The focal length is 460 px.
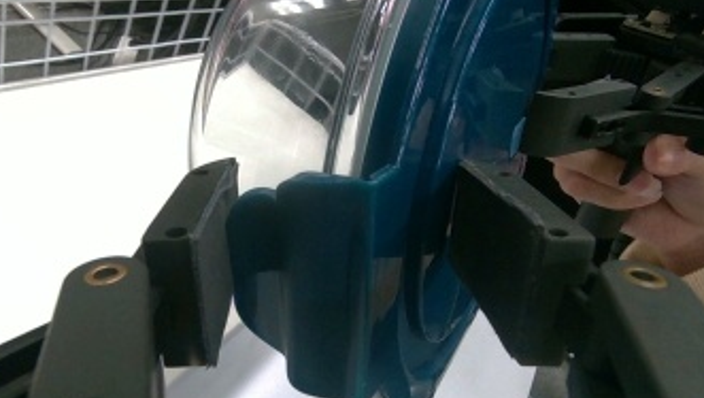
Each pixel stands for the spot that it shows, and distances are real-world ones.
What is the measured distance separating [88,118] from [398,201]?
21.00 inches

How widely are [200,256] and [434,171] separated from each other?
0.05 m

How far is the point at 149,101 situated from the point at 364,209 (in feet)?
1.92

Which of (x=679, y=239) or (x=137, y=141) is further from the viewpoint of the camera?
(x=137, y=141)

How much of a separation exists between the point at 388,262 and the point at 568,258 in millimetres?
35

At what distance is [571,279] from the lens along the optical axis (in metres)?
0.08

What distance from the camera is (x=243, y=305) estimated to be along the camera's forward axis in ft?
0.36

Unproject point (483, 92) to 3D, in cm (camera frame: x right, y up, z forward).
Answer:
(3.5, 2.8, 12.6)

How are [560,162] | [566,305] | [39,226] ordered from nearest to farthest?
[566,305] < [560,162] < [39,226]

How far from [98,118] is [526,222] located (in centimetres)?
55.7

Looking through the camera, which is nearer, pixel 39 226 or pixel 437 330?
pixel 437 330

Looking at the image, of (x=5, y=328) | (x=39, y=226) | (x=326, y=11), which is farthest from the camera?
(x=39, y=226)

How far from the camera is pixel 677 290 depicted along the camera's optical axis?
2.88 inches

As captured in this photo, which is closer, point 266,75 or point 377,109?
point 377,109

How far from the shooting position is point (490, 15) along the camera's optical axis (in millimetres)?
104

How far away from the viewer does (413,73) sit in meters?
0.09

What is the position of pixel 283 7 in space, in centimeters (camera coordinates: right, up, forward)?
(-1.9, 5.2, 12.4)

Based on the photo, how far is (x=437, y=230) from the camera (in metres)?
0.11

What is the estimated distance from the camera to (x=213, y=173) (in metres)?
0.10

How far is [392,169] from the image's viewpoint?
92mm

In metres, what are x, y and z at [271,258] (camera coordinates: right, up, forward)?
(-0.018, -0.013, 0.099)

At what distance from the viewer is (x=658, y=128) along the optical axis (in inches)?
7.01
